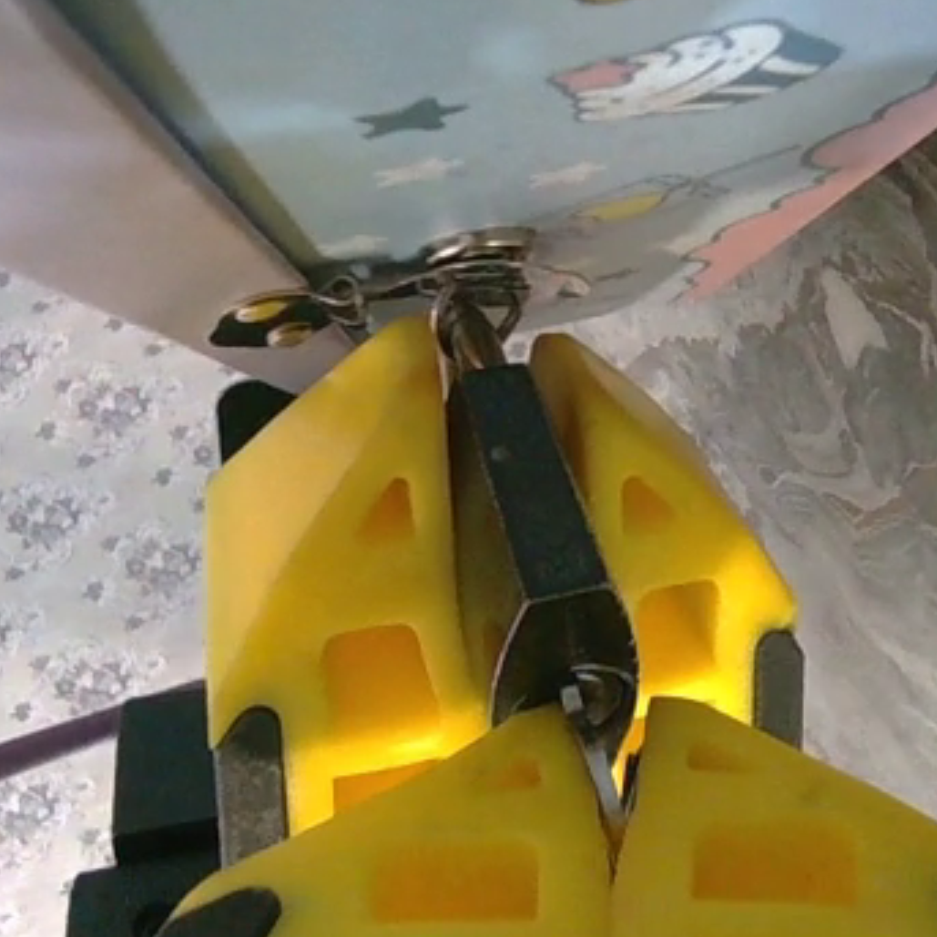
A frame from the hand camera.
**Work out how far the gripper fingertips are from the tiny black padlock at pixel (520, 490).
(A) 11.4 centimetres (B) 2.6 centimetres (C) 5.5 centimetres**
B

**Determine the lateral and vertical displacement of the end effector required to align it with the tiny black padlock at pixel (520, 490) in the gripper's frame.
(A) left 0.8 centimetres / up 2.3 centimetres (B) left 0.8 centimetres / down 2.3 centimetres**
A

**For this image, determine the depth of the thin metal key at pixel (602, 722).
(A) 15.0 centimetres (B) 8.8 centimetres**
B

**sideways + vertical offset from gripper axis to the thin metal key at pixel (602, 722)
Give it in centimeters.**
left 0.1 centimetres / up 0.8 centimetres

